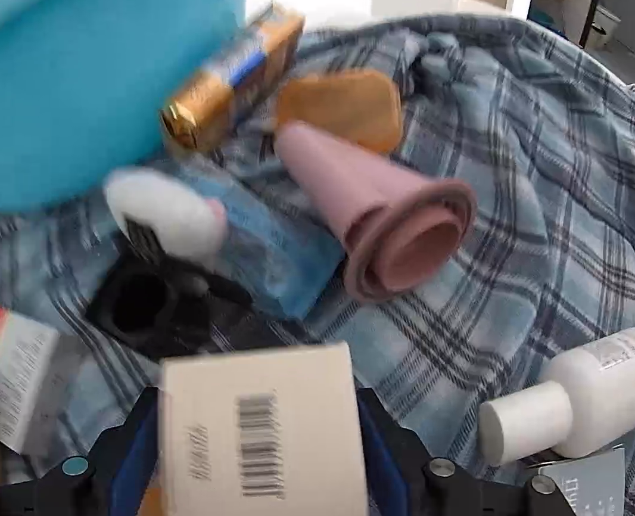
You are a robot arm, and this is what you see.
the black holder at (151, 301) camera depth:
10.9 cm
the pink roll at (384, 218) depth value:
10.5 cm
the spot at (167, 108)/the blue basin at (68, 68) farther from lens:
the spot at (167, 108)
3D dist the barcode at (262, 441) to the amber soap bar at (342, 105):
15.1 cm
